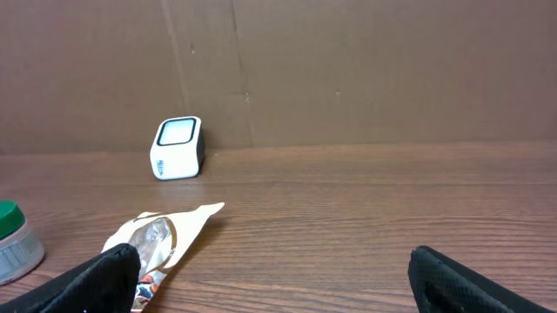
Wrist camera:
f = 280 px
For the fingertips to be even with the jar, the arm must advance 7.4in.
In the gripper's forward direction, the gap from the tips to the packet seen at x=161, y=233 measures 7.7in.
Relative to the jaws, the side-to-side position of the jar is 12.3in to the left.
Lining my fingers up with the packet takes a sideways move of 5.5in to the left.
